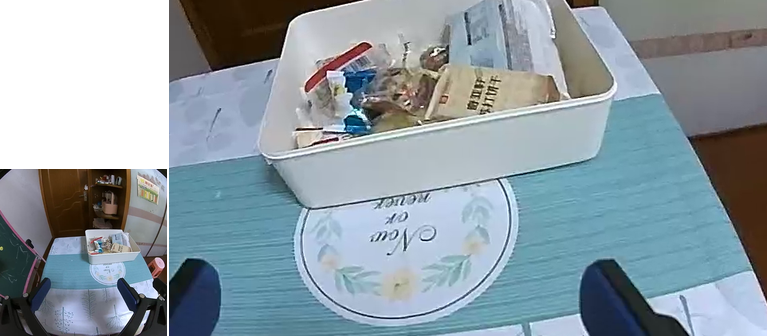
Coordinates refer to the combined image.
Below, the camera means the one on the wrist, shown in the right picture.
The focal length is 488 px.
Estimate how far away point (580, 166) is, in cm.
43.6
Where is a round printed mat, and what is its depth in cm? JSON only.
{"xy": [407, 257], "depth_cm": 40.5}
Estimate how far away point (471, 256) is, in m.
0.393
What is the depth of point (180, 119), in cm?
62.9
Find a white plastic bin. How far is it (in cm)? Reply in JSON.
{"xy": [462, 153], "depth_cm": 41.4}
